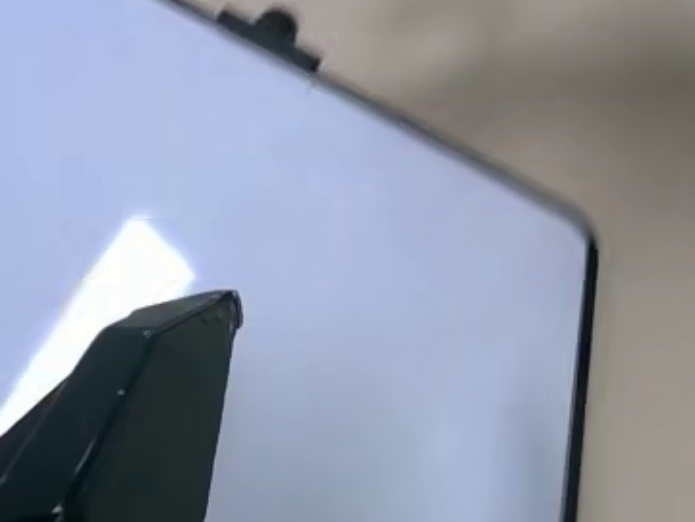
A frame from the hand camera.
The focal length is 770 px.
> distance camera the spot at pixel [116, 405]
roughly 2.7 in
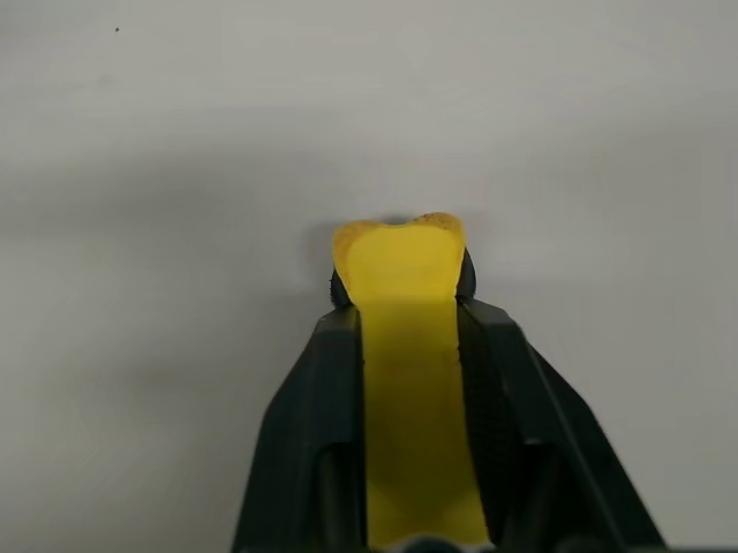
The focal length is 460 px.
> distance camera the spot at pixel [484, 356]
roughly 2.9 in
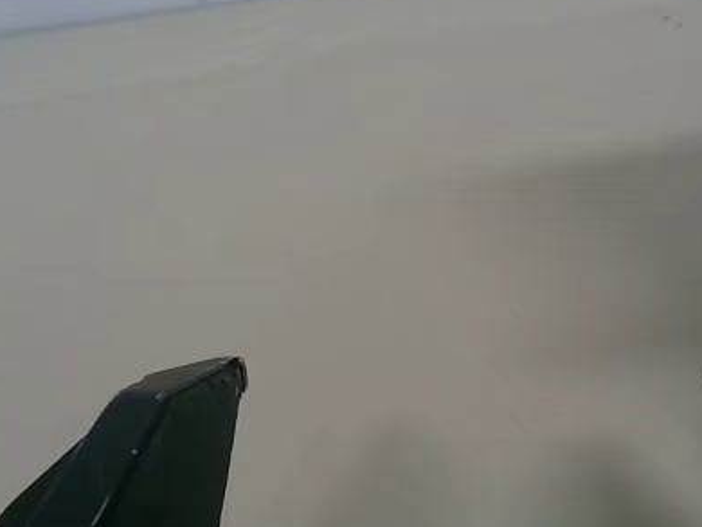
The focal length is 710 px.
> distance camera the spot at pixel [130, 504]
roughly 2.5 in
